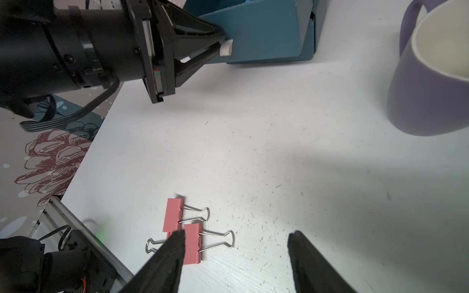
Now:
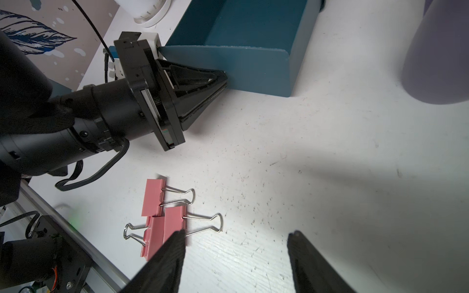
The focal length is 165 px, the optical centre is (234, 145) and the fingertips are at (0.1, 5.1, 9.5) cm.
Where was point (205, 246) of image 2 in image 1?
[219, 261]
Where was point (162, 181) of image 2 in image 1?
[180, 200]
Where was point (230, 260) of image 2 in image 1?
[242, 274]
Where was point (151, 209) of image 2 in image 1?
[171, 225]
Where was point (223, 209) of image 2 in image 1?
[235, 226]
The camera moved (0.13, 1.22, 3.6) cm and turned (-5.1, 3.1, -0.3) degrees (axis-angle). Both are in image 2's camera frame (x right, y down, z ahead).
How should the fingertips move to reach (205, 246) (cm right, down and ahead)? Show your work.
In image 1: (219, 261)
Lens distortion: small
Corrected for the turn = (219, 261) rotated by (5.1, -3.1, 0.3) degrees = (210, 241)
Shift in x = 210 − 205 = 5 px, too small to triangulate
Depth ≈ 21.2 cm
Right of the camera ≈ -3.8 cm
Down from the camera ≈ 12.2 cm
Offset = (right, down, depth) − fingertips = (-3.8, 12.2, 21.2) − (0.1, 5.1, 9.5) = (-3.9, 7.1, 11.7) cm
Between the fingers? no
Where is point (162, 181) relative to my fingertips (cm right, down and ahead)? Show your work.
In image 1: (180, 200)
Lens distortion: small
Corrected for the turn = (180, 200) rotated by (5.1, -3.1, 0.3) degrees = (171, 185)
Shift in x = 171 − 162 = 9 px, too small to triangulate
Depth ≈ 25.6 cm
Right of the camera ≈ -11.3 cm
Down from the camera ≈ 5.2 cm
Offset = (right, down, depth) − fingertips = (-11.3, 5.2, 25.6) − (0.1, 5.1, 9.5) = (-11.4, 0.1, 16.1) cm
Between the fingers? no
